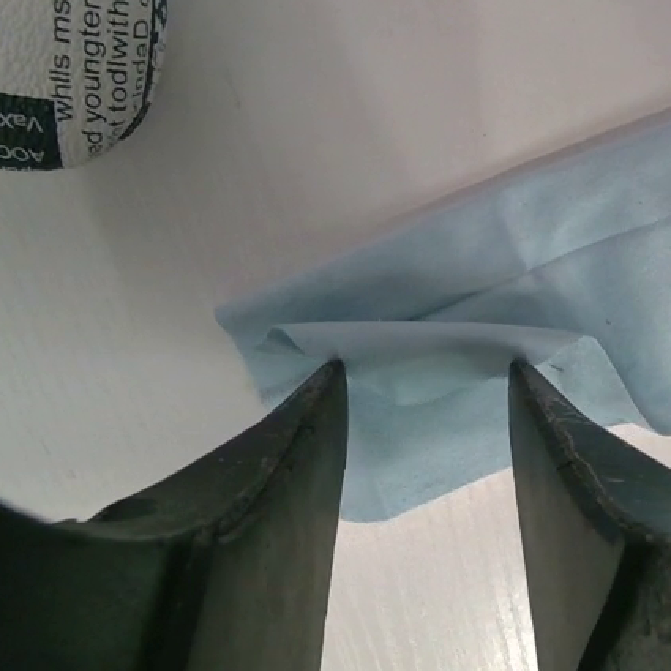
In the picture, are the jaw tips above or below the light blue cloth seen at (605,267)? below
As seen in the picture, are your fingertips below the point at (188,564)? no
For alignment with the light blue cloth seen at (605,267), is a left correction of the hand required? no
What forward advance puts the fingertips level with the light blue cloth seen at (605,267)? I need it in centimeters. roughly 2.3 cm
